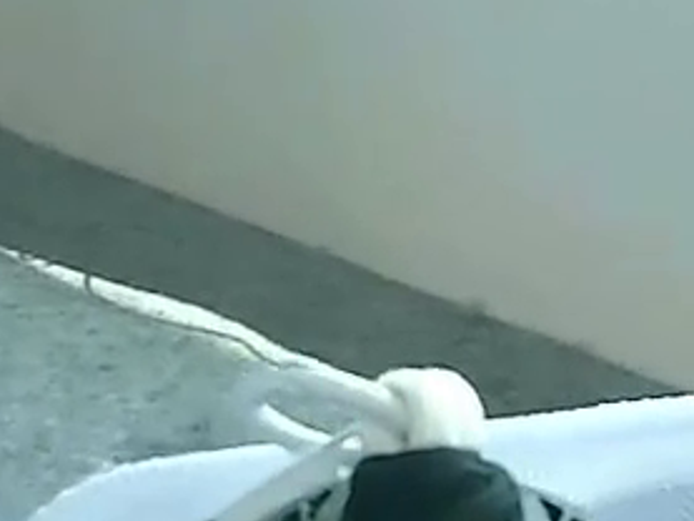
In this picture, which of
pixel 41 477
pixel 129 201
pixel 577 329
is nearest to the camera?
pixel 41 477

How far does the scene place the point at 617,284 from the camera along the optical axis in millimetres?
524

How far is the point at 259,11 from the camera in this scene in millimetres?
597

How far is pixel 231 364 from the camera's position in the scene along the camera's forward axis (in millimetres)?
521

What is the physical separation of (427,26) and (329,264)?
0.477 feet

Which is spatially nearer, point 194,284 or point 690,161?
point 690,161

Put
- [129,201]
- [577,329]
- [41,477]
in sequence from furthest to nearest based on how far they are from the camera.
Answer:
1. [129,201]
2. [577,329]
3. [41,477]

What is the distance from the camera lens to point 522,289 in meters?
0.56

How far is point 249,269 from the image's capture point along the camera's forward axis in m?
0.61

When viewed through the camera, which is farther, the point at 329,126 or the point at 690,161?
the point at 329,126

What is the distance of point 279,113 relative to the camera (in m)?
0.61

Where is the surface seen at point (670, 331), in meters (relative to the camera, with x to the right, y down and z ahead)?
(0.151, 0.033, 0.515)

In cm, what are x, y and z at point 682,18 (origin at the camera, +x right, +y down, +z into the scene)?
(14.0, -10.2, 46.3)

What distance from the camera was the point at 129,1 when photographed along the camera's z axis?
64.9 cm

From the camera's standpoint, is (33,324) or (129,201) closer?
(33,324)

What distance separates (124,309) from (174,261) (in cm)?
5.7

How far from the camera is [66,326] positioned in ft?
1.79

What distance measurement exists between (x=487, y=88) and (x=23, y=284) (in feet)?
0.81

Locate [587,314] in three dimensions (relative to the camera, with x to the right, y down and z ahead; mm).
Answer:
(117, 26, 539)

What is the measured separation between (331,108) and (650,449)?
0.44 meters

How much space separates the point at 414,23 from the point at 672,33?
0.428 feet

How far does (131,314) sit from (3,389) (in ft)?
0.26

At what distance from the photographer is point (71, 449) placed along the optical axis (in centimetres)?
45.9
